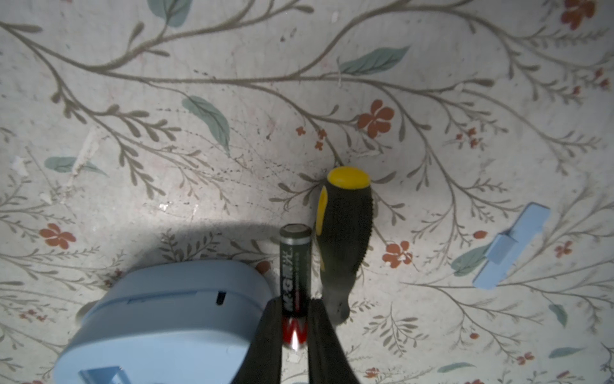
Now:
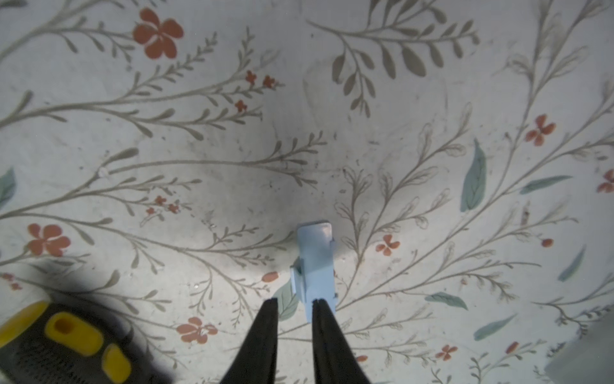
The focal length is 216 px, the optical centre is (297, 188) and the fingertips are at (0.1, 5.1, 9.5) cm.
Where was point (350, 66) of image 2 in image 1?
out of view
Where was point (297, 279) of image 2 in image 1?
[500, 246]
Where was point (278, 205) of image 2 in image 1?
[532, 180]
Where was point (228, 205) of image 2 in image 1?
[505, 160]
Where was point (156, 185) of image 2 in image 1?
[480, 118]
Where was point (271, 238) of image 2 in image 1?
[506, 203]
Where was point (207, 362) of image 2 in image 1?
[380, 286]
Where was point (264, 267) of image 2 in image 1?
[483, 224]
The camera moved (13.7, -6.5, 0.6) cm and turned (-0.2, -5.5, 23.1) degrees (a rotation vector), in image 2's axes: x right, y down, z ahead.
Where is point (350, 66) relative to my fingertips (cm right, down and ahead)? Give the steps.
Same point in image 1: out of view, so can't triangulate
Estimated depth ≈ 8.4 cm
Right of the camera ≈ 2.1 cm
Down from the camera ≈ -4.4 cm
Offset = (right, down, depth) - fingertips = (2.1, -4.4, 8.4) - (0.1, 5.1, 9.5) = (2.0, -9.5, -1.1) cm
Would closing now pinch that exact spot? no
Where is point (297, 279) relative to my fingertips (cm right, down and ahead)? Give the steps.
Same point in image 1: (500, 246)
Lens distortion: small
Corrected for the turn = (500, 246) rotated by (0.2, 5.5, -23.1) degrees = (550, 154)
Disparity in x = 550 - 297 = 253 px
Pixels from centre = 550 - 297 = 253 px
Depth = (focal length × move right - pixels from centre × move ahead) / disparity = (216 × 13.7 - 253 × 0.6) / 253 = (2959.2 - 151.8) / 253 = 2807.4 / 253 = 11.1 cm
Right of the camera ≈ 0.0 cm
Down from the camera ≈ 4.4 cm
Offset = (right, down, depth) - fingertips = (0.0, 4.4, 11.1) - (0.1, 5.1, 9.5) = (-0.1, -0.7, 1.6) cm
Would closing now pinch that exact spot? no
